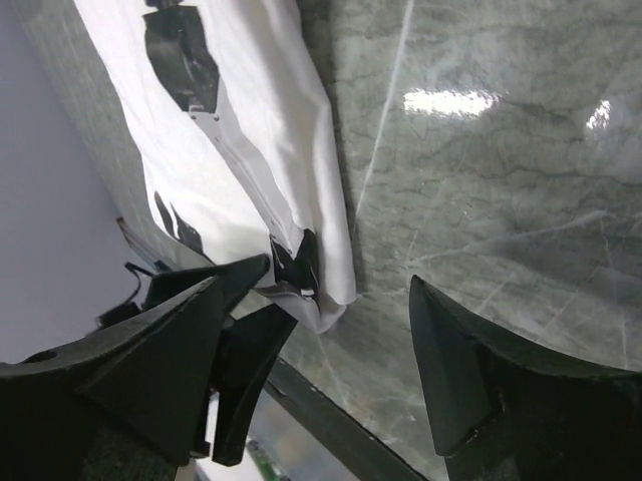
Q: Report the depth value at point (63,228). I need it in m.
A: Somewhere near 0.74 m.
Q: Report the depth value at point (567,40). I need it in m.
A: Somewhere near 0.10 m.
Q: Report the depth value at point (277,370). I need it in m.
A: Somewhere near 0.46 m.
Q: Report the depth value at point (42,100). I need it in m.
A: Somewhere near 0.65 m.
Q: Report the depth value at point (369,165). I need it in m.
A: Somewhere near 0.18 m.
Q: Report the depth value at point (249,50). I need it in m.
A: Somewhere near 0.16 m.
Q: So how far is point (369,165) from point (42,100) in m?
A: The distance is about 0.71 m.
